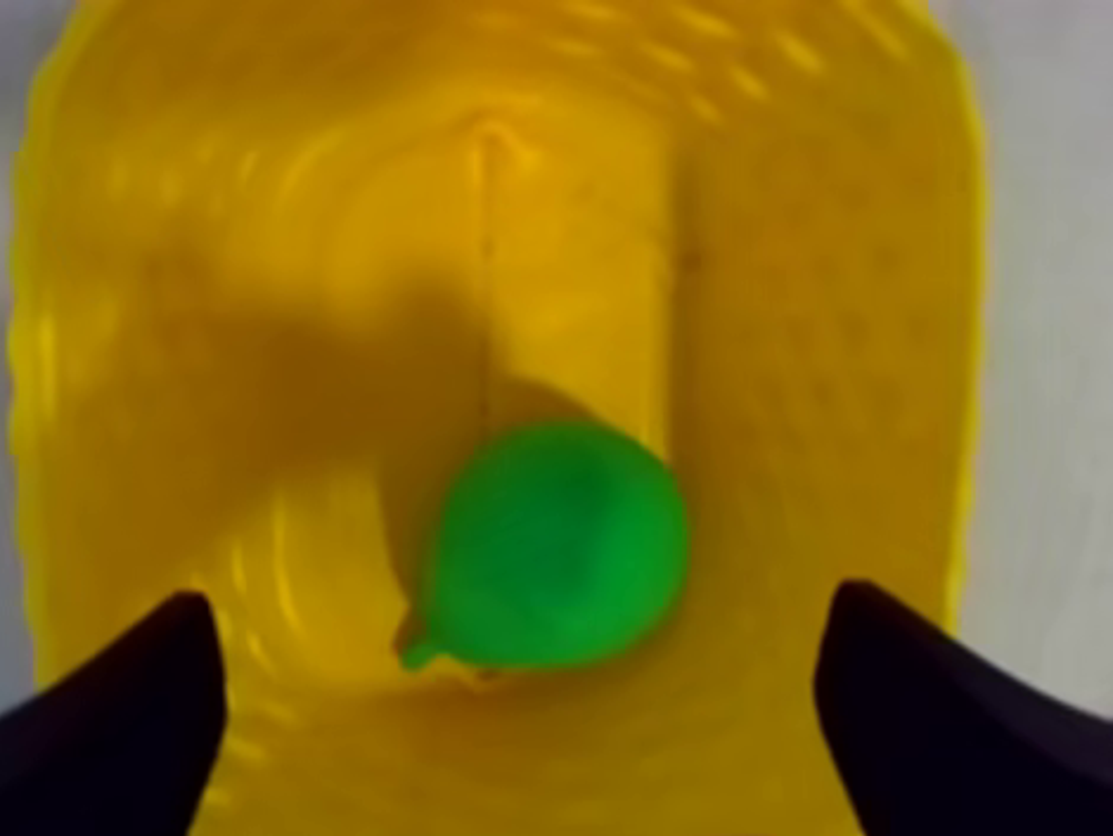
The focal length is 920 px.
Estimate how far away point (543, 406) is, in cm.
27.7
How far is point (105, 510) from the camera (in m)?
0.188
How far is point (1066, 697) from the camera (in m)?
0.298
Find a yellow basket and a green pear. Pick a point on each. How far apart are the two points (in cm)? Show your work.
Yellow basket: pixel (143, 285), depth ~ 20.0 cm
Green pear: pixel (548, 545), depth ~ 26.7 cm
Difference in the image plane ~ 11.7 cm
Depth difference = 26.7 - 20.0 = 6.7 cm
Total distance = sqrt(difference in the image plane**2 + depth difference**2) = sqrt(11.7**2 + 6.7**2) = 13.5 cm
